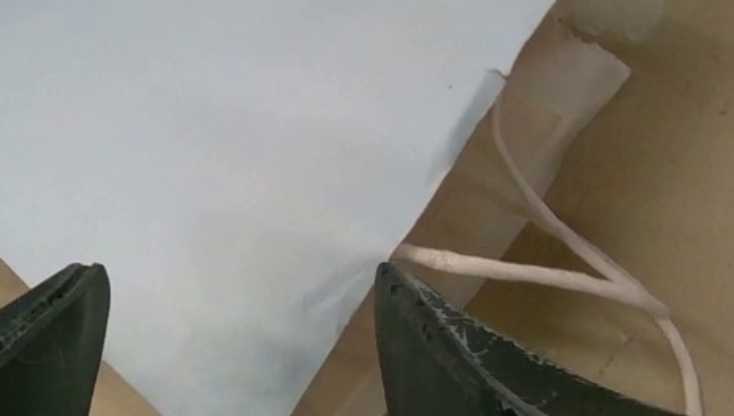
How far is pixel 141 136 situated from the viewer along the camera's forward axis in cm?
20.9

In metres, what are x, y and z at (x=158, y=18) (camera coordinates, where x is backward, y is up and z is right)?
(-0.222, 0.065, -0.071)

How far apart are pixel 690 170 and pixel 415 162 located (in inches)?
5.21

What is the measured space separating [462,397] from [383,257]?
3.63 inches

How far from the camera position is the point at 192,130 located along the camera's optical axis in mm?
204

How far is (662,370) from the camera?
0.25 meters

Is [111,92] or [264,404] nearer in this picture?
[264,404]

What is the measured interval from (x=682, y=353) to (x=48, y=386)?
21.1 cm

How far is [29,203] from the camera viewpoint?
212 mm

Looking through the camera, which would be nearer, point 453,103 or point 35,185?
point 453,103

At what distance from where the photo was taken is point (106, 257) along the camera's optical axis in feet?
0.65

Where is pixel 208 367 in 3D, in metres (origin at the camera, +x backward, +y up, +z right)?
(-0.181, -0.043, -0.043)

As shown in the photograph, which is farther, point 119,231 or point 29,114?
point 29,114

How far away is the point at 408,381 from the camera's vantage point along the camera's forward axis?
0.12 m

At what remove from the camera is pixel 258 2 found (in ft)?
0.70

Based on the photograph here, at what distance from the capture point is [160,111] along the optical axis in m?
0.21

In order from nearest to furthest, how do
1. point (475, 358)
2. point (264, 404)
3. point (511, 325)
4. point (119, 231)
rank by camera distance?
point (475, 358) < point (264, 404) < point (119, 231) < point (511, 325)

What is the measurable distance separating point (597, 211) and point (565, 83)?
5.2cm

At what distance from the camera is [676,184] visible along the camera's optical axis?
264mm

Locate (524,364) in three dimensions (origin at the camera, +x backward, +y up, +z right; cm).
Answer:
(-9.7, -2.1, 2.1)

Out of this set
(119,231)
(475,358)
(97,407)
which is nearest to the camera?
(475,358)

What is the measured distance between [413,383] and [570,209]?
0.18 metres

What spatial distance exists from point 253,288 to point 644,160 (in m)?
0.16
